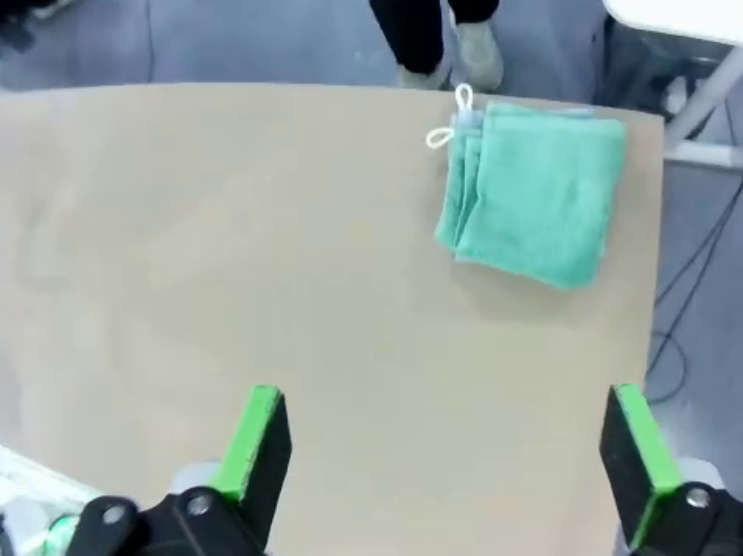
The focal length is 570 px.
**30 cm wide hole, the green towel pass or not
Return a boolean.**
true

